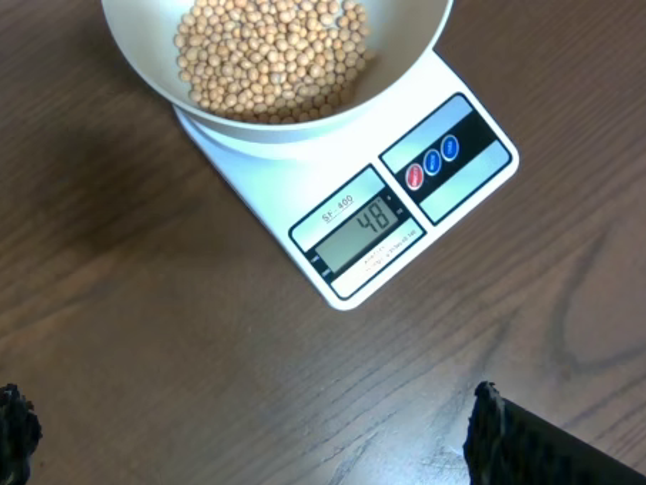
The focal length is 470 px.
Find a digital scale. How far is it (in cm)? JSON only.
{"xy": [357, 193], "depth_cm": 28.6}
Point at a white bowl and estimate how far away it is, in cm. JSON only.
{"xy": [151, 26], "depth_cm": 26.0}
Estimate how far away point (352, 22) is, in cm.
27.5
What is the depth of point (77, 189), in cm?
31.3
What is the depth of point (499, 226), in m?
0.30
